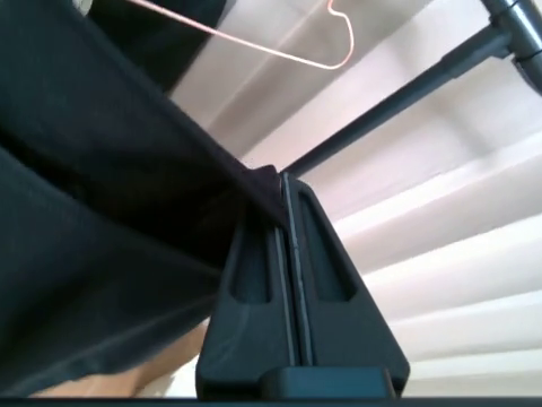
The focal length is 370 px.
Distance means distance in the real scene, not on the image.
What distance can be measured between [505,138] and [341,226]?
0.34m

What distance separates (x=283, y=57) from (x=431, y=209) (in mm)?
375

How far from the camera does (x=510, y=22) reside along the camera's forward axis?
271 mm

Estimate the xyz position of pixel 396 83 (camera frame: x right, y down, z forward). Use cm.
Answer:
(19.0, -18.1, 55.9)

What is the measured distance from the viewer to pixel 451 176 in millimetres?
614

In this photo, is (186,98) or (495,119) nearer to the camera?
(495,119)

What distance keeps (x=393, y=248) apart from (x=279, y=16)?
0.49 meters

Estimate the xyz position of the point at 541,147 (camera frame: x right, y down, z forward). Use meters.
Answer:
(0.380, -0.079, 0.528)

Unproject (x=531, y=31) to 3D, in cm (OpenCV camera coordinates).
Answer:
(18.7, -12.4, 27.0)

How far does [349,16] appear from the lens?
53.9 centimetres

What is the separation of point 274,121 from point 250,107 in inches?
2.23

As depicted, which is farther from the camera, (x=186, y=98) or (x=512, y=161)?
(x=186, y=98)

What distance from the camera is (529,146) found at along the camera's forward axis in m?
0.53

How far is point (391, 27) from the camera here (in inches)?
20.41

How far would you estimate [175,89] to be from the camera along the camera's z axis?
0.78 metres

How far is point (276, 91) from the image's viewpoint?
670 mm

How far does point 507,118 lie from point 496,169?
84 mm

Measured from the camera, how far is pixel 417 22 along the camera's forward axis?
1.634 ft

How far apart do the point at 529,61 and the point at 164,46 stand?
501 millimetres

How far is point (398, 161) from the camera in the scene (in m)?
0.64
